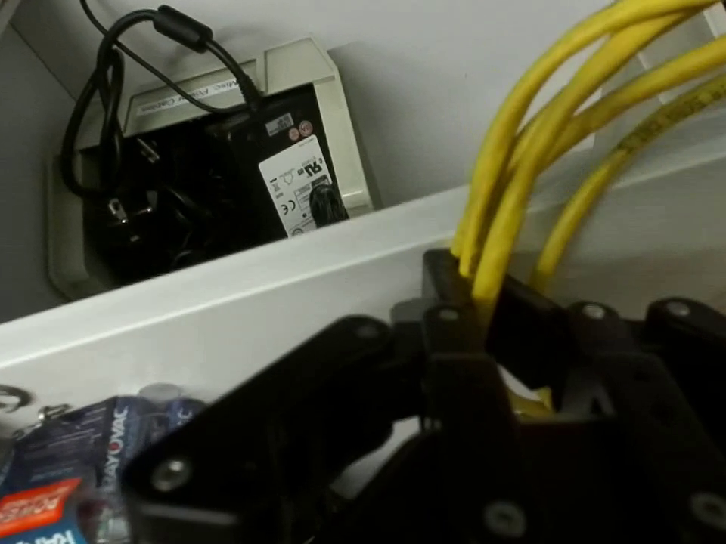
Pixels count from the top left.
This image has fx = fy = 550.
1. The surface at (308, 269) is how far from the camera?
162 millimeters
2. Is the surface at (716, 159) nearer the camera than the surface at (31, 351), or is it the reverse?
the surface at (716, 159)
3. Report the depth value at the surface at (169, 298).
170 millimeters
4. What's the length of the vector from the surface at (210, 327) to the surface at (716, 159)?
151 millimeters
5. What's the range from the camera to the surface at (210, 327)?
172 millimeters
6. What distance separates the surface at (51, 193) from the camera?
446 millimeters
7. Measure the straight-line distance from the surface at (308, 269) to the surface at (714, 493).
114 millimeters
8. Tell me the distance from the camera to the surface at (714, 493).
70 millimeters
